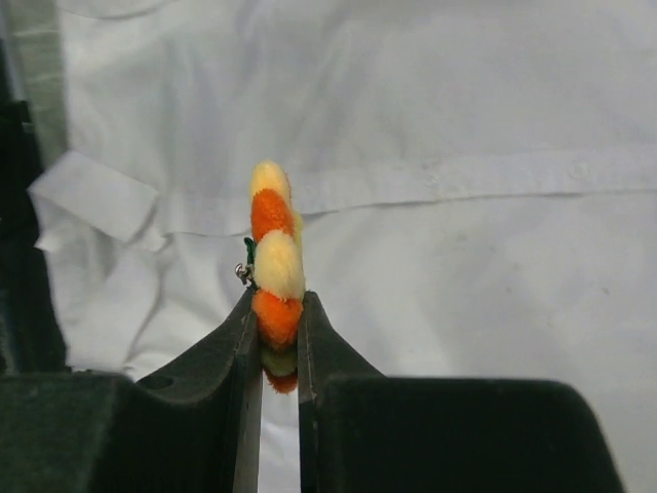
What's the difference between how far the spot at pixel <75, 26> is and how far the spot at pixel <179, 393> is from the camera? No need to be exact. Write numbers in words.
Three hundred five millimetres.
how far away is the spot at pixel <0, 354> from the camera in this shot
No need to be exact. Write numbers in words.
Three hundred forty-six millimetres.
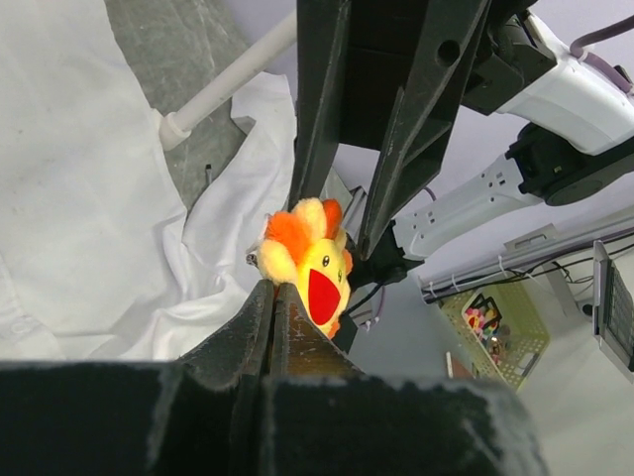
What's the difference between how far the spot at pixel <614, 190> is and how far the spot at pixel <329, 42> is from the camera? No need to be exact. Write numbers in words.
Six hundred sixty-one millimetres.
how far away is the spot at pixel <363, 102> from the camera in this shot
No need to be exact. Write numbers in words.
Two hundred seven millimetres.
